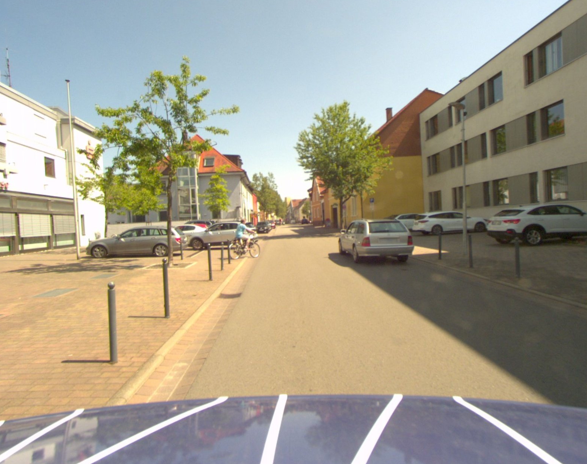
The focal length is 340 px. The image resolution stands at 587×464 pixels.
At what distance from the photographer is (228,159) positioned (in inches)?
1573

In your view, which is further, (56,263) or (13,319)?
(56,263)

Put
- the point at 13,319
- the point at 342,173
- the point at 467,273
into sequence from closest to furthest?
the point at 13,319 < the point at 467,273 < the point at 342,173

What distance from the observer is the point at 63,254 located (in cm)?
1869

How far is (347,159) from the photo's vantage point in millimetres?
27203

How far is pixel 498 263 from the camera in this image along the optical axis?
33.6 ft

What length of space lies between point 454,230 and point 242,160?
3086 cm

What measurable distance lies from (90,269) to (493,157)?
77.4ft

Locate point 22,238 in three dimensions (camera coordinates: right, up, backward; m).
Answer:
(-15.23, -0.34, -18.54)

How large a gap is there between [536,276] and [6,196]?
23.3m

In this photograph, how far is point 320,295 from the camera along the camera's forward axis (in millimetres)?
7382

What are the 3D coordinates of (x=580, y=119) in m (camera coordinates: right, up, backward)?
(13.13, 5.18, -15.93)

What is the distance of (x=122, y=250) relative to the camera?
50.4 feet

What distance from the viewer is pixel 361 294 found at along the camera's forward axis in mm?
7284

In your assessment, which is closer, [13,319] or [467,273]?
[13,319]

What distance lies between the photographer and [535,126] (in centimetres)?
1914

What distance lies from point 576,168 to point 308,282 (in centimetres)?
1547

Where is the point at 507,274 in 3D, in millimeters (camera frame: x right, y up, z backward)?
(5260, -1055, -8608)

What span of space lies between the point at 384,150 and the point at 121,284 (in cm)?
2237

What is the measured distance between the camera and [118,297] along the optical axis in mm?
7819

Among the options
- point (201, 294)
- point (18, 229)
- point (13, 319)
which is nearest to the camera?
point (13, 319)

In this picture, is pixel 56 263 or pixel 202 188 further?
pixel 202 188

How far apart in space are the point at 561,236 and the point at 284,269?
10.5 metres
